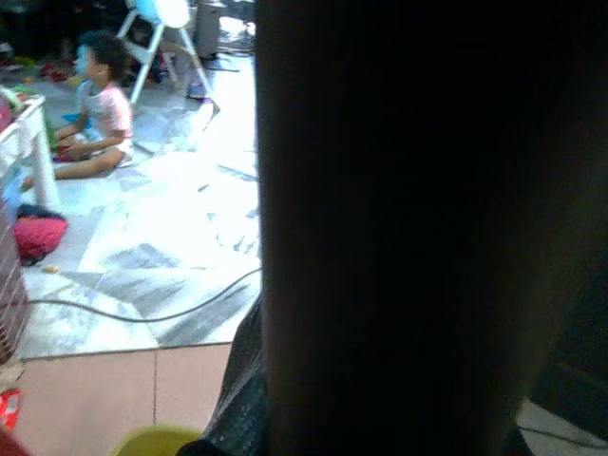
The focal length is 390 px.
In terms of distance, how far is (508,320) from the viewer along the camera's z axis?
63mm

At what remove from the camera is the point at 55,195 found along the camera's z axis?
1266 mm

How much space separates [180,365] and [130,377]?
11.0 cm

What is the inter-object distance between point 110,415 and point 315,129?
933mm

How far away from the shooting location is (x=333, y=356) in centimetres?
6.9

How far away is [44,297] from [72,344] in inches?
7.31

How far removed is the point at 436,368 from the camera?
0.066 metres

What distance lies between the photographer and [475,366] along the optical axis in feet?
0.216

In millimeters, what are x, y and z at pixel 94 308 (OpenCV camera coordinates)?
(-545, 220, 1006)

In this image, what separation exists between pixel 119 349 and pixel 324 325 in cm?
100.4

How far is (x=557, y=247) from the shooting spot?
61 millimetres

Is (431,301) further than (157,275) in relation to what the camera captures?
No

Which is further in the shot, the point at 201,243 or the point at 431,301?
the point at 201,243

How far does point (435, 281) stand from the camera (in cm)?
6.2

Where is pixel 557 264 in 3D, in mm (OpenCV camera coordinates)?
(41, 7, 62)

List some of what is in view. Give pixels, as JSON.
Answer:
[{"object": "person", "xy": [95, 118]}]

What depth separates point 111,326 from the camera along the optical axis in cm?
97.2

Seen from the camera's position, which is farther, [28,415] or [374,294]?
[28,415]
